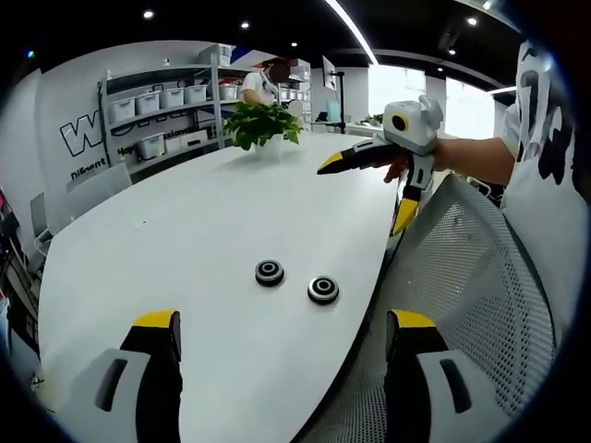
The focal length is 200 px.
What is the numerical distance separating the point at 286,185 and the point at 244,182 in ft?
0.519

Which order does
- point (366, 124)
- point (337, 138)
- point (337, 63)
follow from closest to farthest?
point (337, 138) → point (366, 124) → point (337, 63)

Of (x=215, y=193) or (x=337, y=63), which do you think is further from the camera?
(x=337, y=63)

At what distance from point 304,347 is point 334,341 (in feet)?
0.124

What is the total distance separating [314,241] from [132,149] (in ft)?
8.965

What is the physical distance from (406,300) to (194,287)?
0.326 meters

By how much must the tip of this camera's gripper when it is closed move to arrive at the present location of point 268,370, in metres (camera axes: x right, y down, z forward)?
(-0.030, 0.106, 0.061)

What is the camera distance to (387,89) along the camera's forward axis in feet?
12.481

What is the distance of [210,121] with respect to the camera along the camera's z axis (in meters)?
2.567

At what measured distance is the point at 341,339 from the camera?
0.207 meters

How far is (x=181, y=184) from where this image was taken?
0.720 metres

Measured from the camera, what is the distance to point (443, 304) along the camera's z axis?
15.6cm

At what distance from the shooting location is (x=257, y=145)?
87.7 centimetres

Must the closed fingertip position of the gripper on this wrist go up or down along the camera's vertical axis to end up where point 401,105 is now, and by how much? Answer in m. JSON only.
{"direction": "up", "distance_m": 0.210}

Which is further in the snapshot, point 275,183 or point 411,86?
point 411,86

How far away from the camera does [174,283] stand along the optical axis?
11.23 inches

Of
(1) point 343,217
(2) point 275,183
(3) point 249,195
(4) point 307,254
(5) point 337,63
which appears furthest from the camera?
(5) point 337,63

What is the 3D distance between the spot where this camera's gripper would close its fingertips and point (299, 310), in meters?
0.144

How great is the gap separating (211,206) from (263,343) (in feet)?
1.382

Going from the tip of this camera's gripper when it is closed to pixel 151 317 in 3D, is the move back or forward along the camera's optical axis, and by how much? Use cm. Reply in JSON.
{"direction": "back", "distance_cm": 3.6}

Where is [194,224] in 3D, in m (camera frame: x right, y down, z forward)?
(-0.240, -0.002, 0.442)

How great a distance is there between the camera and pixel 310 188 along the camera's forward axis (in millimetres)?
587

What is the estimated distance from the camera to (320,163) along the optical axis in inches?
32.29

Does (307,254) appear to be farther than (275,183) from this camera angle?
No

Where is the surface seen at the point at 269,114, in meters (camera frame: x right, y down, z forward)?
(-0.102, -0.499, 0.781)

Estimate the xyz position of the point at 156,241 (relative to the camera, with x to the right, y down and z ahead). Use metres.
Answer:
(-0.325, 0.038, 0.389)

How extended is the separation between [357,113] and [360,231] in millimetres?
5450
